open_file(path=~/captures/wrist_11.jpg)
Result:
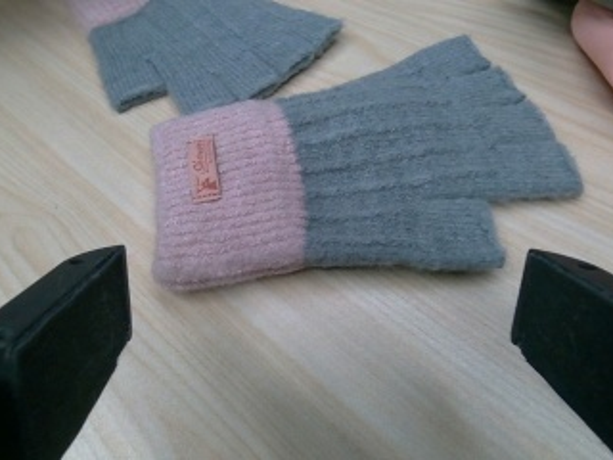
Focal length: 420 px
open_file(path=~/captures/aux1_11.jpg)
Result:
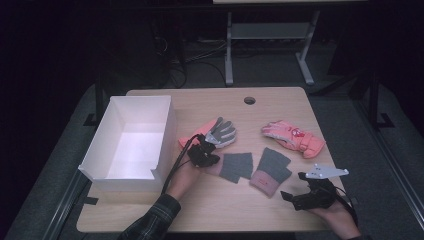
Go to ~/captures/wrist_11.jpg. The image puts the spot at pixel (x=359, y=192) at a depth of 15 cm.
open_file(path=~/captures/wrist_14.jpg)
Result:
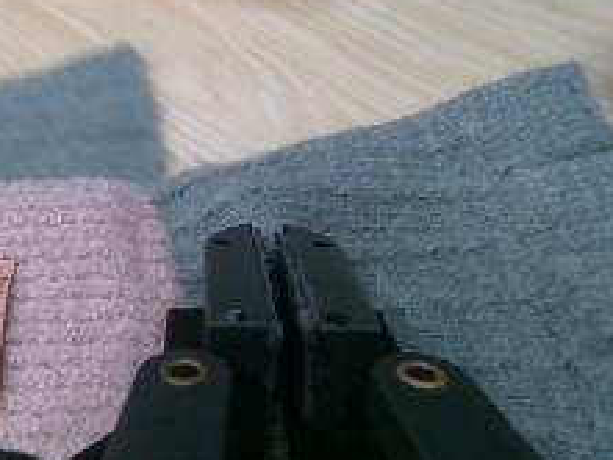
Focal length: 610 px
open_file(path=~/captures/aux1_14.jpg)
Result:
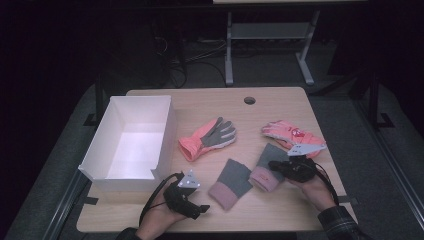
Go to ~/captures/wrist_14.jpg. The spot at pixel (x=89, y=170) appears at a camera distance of 18 cm.
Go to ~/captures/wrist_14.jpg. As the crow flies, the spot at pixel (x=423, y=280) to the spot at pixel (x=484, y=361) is 2 cm.
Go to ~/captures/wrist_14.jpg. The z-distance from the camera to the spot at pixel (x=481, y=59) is 22 cm.
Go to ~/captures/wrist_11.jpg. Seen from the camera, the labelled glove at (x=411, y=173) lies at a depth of 16 cm.
